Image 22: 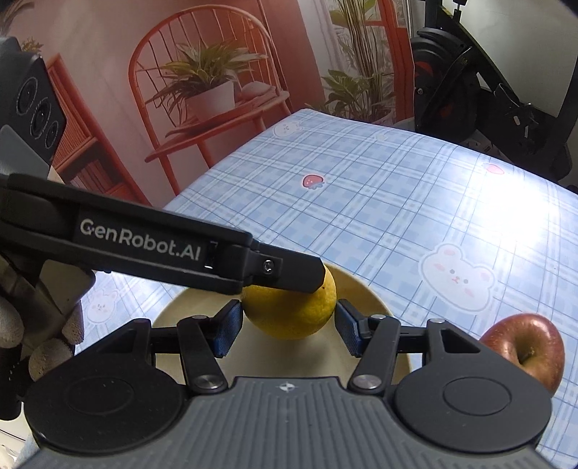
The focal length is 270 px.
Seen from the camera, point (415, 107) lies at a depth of 92.3 cm.
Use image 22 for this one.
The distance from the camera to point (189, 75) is 59.1 cm.
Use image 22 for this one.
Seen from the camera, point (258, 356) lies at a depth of 17.2 cm.
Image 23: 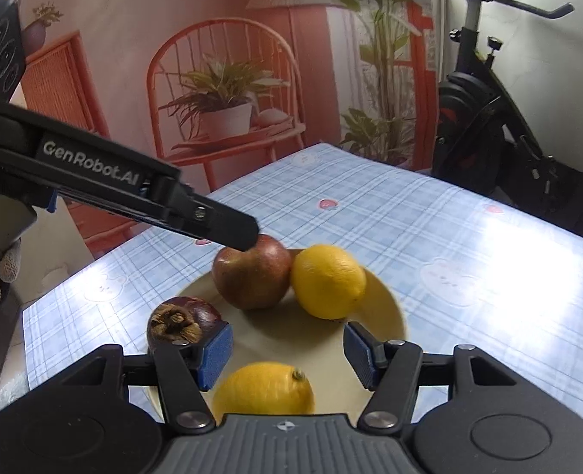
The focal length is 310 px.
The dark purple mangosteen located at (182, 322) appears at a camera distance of 19.5 cm.
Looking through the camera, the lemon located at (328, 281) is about 22.4 cm away.
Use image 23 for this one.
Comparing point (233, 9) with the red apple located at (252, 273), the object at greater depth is point (233, 9).
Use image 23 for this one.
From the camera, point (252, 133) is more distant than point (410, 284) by 56.7 cm.
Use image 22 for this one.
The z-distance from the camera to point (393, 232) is 22.9 cm.
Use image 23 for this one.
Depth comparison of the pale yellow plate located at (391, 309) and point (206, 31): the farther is point (206, 31).
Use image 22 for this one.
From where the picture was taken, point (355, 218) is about 25.3 cm away.
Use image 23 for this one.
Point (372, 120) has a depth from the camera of 94.2 cm.
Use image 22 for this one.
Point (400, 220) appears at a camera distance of 23.5 cm.
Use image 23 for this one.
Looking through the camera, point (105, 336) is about 27.0 cm away.
